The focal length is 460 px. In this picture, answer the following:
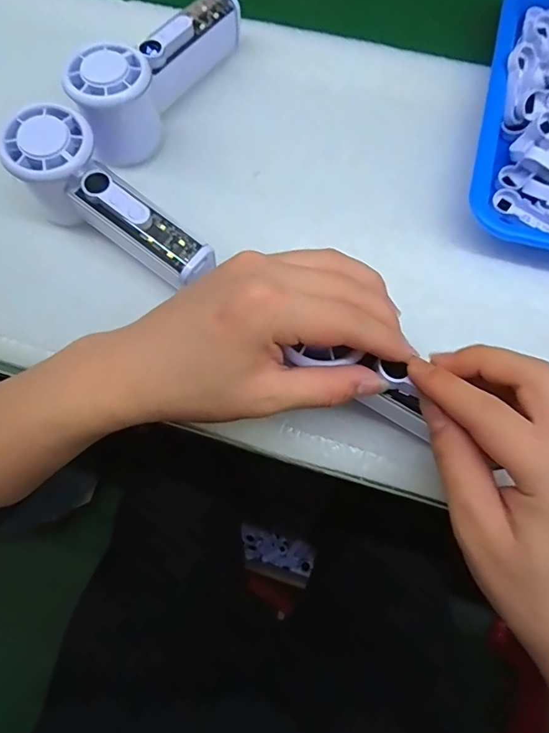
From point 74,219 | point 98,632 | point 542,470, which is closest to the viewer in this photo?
point 542,470

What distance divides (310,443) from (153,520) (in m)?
0.28

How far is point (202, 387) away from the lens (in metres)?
0.21

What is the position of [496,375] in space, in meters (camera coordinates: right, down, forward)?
(0.109, 0.004, 0.226)

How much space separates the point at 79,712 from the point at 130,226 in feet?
1.36

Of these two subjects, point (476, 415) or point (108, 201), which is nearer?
point (476, 415)

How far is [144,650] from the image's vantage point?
0.42 meters

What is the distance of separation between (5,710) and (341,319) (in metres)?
0.76

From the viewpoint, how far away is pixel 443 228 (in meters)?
0.34

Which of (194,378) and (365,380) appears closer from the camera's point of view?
(194,378)

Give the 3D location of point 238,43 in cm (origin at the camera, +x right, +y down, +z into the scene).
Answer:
(-2.9, -26.2, 36.8)

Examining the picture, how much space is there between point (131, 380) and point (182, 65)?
25.8cm

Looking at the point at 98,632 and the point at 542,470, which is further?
the point at 98,632

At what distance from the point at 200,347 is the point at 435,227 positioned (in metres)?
0.22

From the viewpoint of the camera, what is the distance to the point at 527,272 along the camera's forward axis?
31.9 centimetres

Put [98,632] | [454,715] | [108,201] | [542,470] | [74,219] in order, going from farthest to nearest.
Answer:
[98,632], [454,715], [74,219], [108,201], [542,470]

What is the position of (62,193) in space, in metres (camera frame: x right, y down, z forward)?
(-0.138, -0.112, 0.293)

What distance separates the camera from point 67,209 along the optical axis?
308 millimetres

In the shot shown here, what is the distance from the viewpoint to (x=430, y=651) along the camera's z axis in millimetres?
394

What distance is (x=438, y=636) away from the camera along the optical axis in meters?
0.40

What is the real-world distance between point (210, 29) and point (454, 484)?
0.36 metres

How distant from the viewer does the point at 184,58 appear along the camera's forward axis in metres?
0.33

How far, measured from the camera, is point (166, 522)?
484 mm
